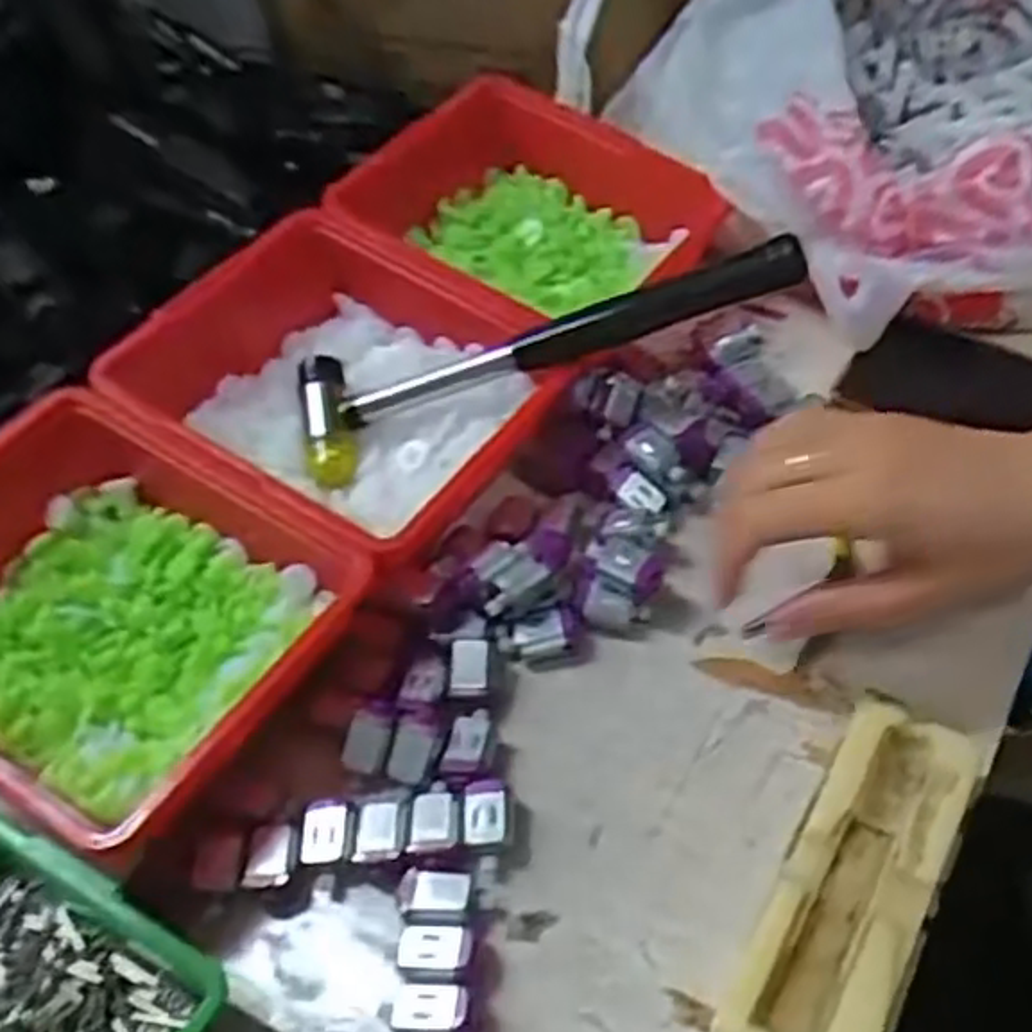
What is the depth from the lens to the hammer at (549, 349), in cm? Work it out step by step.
Opposite edges: (305, 454), (796, 236)
Physical size parallel to the image plane ~ 24.4 cm
Size in pixels = sqrt((796 - 305)**2 + (454 - 236)**2) = 537 px
Focal length ~ 1000 px
Distance = focal length * physical size / size in pixels = 1000 * 24.4 / 537 = 45.4 cm
